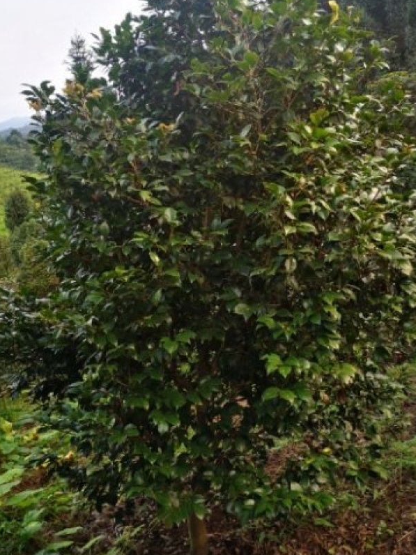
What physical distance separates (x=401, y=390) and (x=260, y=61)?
249cm

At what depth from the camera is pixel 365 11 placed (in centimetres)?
2387

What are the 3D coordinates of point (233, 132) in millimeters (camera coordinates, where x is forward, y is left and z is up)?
(2922, -151, 871)

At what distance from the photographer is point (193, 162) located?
2.99 meters

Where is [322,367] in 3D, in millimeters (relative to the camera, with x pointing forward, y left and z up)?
(2781, -649, -511)

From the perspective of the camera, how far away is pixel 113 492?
10.6 feet

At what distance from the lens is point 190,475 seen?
322 centimetres

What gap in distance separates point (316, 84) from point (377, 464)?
8.51 ft

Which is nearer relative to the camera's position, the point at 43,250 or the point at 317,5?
the point at 317,5

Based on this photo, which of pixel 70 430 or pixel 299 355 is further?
pixel 70 430

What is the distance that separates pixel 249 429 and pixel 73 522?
2.30 meters

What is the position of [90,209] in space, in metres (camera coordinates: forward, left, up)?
(2.94, 0.70, 0.41)

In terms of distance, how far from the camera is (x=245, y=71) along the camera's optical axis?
2683mm

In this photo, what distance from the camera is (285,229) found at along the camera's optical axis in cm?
243

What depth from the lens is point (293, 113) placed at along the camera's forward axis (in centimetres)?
274

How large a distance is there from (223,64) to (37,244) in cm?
180

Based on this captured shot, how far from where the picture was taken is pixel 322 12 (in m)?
3.01

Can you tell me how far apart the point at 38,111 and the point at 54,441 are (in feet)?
14.8

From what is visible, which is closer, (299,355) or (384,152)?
(299,355)

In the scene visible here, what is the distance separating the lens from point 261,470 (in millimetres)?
3147

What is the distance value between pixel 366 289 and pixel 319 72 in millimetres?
1272
